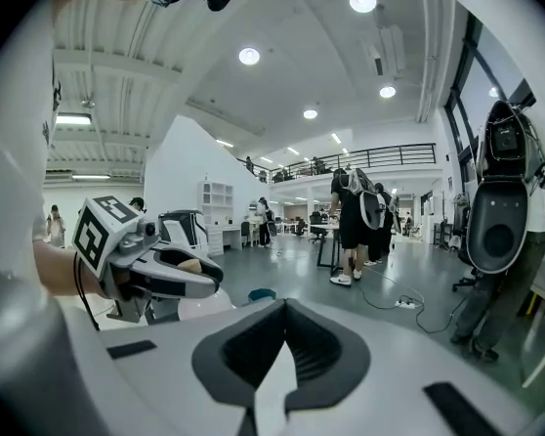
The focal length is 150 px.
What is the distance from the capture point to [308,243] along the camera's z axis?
4933 mm

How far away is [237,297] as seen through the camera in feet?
5.377

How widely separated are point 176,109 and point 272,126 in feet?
21.479

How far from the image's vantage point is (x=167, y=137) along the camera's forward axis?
291.7 cm

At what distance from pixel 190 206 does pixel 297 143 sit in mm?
6175

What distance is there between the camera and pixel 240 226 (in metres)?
4.379

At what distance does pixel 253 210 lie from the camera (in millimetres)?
5473

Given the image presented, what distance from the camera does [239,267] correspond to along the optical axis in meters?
2.783

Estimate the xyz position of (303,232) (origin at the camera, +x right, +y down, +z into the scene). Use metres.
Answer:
(1.489, 0.684, 7.004)

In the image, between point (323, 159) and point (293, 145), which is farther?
point (293, 145)

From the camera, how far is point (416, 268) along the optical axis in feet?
6.234

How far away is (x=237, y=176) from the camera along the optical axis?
16.074ft

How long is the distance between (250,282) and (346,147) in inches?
294.43

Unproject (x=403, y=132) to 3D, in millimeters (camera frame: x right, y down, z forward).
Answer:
(5141, -3556, 4178)

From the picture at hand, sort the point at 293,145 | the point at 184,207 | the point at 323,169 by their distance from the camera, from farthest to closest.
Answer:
the point at 293,145, the point at 323,169, the point at 184,207

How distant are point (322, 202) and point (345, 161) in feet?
6.974

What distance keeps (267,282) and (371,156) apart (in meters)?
6.157

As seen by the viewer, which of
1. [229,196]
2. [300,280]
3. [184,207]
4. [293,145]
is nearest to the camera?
[300,280]

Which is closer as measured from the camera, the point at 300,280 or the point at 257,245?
the point at 300,280

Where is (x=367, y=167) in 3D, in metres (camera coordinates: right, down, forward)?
(3.754, -2.072, 5.082)

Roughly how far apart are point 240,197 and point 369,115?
626.0 cm

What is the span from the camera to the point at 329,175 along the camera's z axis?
19.384 ft
